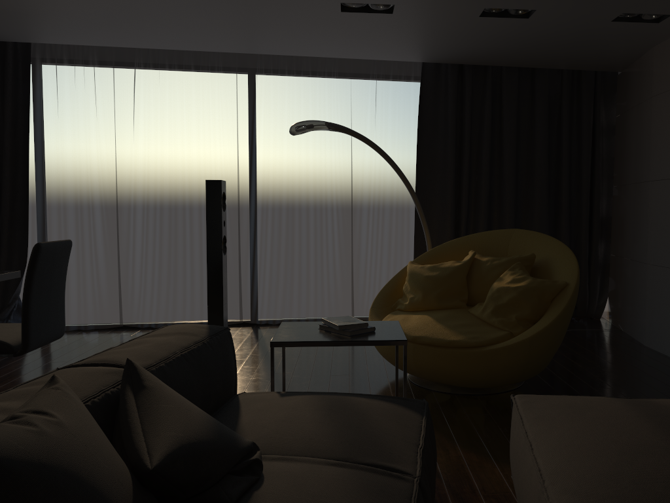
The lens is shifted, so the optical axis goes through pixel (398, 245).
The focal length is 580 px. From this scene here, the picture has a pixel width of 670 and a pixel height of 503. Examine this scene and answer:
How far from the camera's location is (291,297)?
5.68 m

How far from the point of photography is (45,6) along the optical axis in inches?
154

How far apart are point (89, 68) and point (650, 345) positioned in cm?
549

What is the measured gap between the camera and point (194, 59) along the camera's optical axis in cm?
543

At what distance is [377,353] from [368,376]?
0.63 m

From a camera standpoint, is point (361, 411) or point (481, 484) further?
point (481, 484)

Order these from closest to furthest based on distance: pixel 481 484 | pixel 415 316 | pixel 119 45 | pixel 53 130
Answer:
pixel 481 484 → pixel 415 316 → pixel 119 45 → pixel 53 130

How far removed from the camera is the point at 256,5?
386 centimetres

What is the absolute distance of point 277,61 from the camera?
5.57m

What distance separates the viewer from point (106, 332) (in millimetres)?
5321

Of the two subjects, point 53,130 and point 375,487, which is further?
point 53,130

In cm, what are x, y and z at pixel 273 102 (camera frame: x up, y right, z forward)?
(139, -121, 559)

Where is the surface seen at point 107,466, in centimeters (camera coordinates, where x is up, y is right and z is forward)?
(-44, -58, 114)

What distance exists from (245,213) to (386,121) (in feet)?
5.49

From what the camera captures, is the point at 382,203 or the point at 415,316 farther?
the point at 382,203

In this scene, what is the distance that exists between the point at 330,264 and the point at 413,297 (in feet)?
6.12

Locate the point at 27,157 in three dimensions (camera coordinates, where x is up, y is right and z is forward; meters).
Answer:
(0.78, -3.27, 5.07)

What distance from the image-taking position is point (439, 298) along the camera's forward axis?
3.95m

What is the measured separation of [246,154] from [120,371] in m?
4.14

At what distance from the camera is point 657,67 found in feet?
15.4

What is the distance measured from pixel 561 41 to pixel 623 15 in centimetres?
64

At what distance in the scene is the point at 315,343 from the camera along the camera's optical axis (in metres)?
2.52

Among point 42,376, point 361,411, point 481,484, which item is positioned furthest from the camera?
point 481,484
